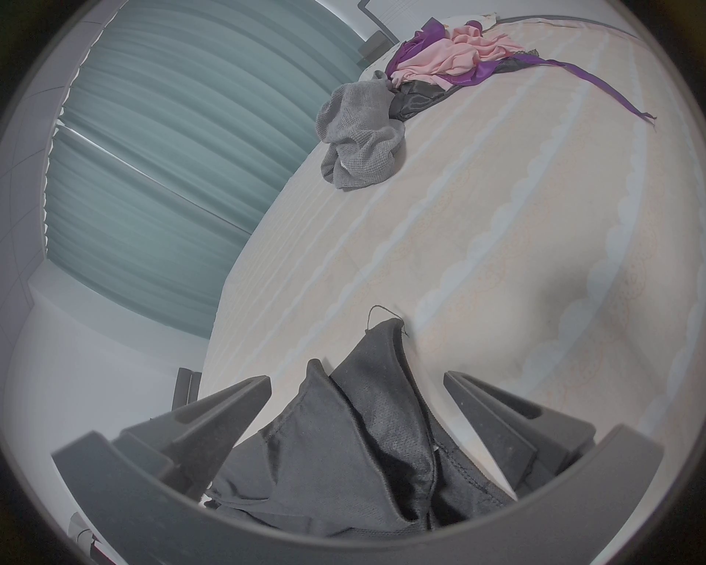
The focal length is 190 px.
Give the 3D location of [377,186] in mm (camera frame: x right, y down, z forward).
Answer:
(35, -131, 246)

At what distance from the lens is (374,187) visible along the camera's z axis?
25.3 centimetres

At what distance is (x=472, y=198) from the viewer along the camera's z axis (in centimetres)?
13.5

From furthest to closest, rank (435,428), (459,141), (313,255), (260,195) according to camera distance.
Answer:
(260,195), (313,255), (459,141), (435,428)

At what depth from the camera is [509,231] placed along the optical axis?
0.105 metres

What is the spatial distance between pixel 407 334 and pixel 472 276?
6.1cm

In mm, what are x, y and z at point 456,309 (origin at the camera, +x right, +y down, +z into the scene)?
(68, 18, 115)

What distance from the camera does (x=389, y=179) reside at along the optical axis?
9.22 inches

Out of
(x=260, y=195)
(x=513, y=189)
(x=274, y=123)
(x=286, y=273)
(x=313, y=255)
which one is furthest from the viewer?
(x=260, y=195)

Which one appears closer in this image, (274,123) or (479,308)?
(479,308)

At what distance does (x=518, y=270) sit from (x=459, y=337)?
5.5 cm

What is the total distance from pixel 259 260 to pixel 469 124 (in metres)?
0.638

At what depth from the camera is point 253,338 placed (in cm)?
35.2

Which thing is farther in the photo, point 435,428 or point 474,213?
point 474,213

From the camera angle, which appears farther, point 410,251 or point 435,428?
point 410,251

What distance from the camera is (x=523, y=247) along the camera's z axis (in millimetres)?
94

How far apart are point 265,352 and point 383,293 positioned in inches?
9.27

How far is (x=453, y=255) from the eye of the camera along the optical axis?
0.431ft

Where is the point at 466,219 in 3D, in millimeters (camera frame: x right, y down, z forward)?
(90, -49, 133)

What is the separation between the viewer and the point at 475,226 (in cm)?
12.5

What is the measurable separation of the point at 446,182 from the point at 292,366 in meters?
0.265

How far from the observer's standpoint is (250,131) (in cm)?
98.7
